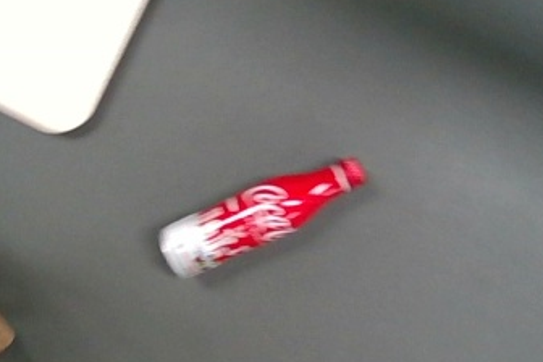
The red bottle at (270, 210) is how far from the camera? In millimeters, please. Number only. 551
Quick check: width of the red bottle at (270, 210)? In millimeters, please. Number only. 51
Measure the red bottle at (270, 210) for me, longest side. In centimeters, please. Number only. 19.3
